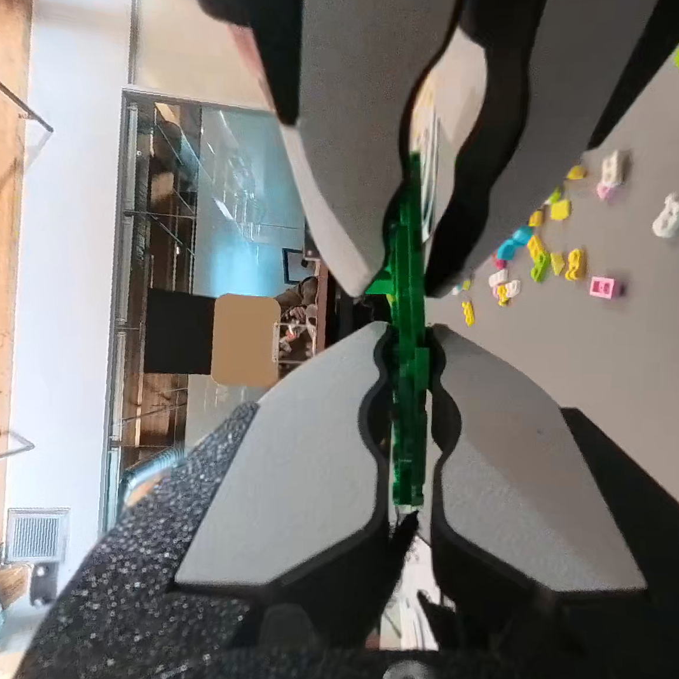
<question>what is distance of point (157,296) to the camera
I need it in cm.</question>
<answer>approx. 171.9 cm</answer>
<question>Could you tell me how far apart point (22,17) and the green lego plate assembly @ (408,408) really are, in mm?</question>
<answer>approx. 5115 mm</answer>
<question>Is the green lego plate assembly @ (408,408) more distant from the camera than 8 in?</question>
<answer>nope</answer>
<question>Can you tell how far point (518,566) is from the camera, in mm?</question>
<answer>approx. 61 mm</answer>
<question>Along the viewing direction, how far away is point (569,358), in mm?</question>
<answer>approx. 217 mm</answer>
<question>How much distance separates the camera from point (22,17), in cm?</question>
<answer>approx. 402.0 cm</answer>
